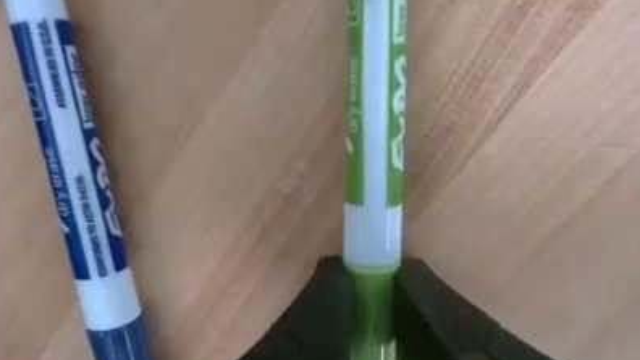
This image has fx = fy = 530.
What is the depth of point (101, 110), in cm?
10.3
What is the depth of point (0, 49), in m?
0.101
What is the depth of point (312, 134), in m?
0.101
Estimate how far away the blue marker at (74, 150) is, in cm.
9.3
